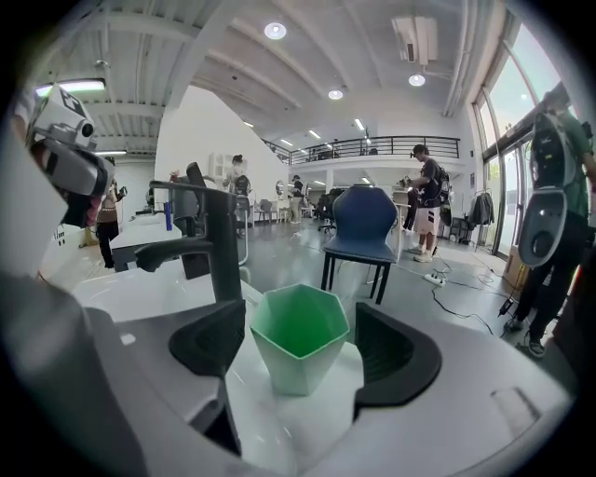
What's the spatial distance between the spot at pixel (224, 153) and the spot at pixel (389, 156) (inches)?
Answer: It comes to 213.3 inches.
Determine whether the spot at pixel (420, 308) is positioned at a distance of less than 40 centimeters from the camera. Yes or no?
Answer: no
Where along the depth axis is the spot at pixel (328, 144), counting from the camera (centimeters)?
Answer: It's about 576.2 centimeters away.
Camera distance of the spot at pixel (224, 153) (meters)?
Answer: The spot at pixel (224, 153) sits about 3.034 meters away.
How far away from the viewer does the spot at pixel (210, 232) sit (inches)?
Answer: About 6.3 inches from the camera.
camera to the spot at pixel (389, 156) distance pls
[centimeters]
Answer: About 426.5 centimeters.
